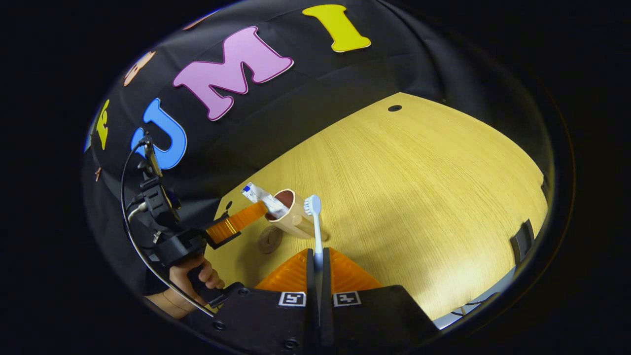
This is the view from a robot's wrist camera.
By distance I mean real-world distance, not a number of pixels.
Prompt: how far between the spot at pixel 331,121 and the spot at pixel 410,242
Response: approximately 549 mm

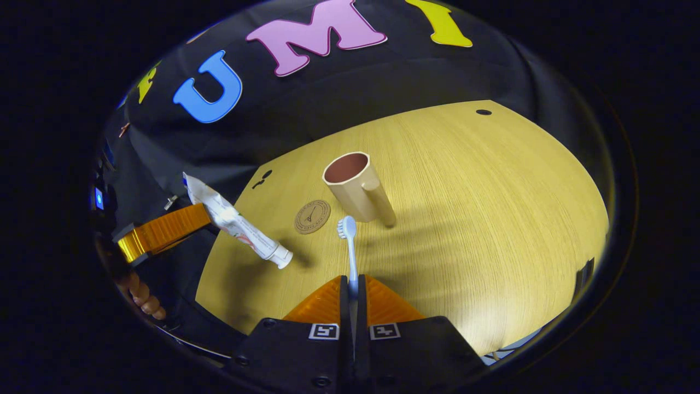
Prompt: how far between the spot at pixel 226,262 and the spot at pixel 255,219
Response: approximately 166 mm

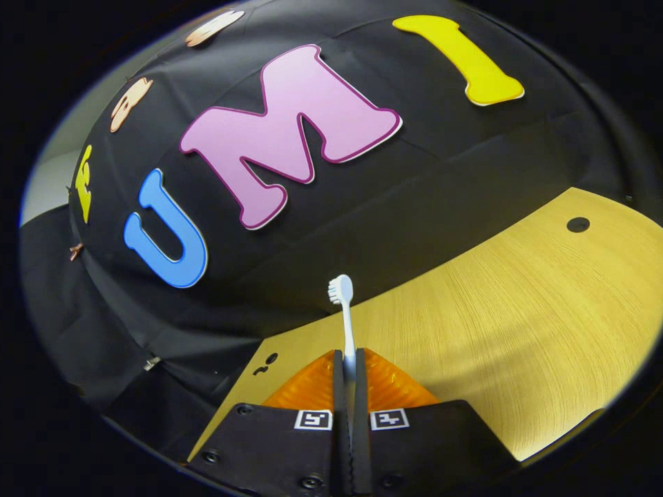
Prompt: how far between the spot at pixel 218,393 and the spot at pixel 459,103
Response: approximately 1330 mm

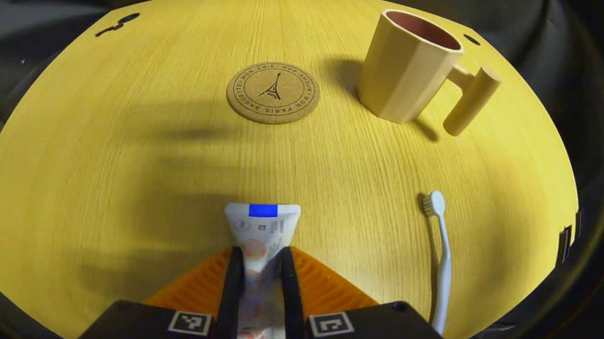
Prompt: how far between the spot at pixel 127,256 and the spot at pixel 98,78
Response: approximately 264 mm

